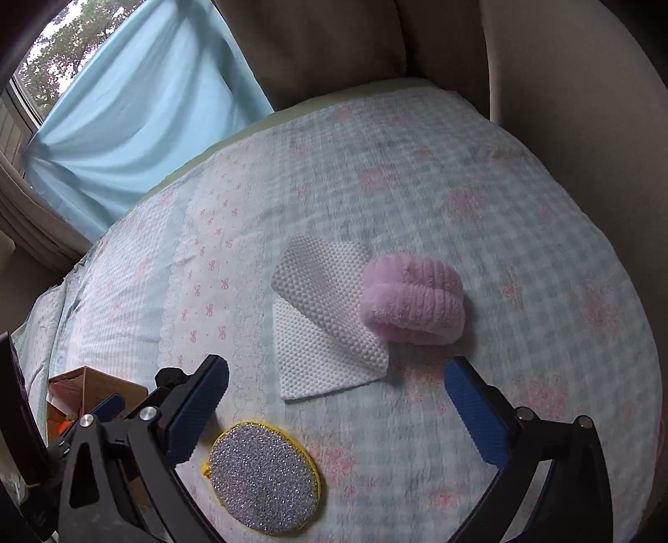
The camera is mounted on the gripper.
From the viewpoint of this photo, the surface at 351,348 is 0.175 meters away.
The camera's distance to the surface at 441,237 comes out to 0.216 meters.
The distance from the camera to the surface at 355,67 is 0.434 meters.
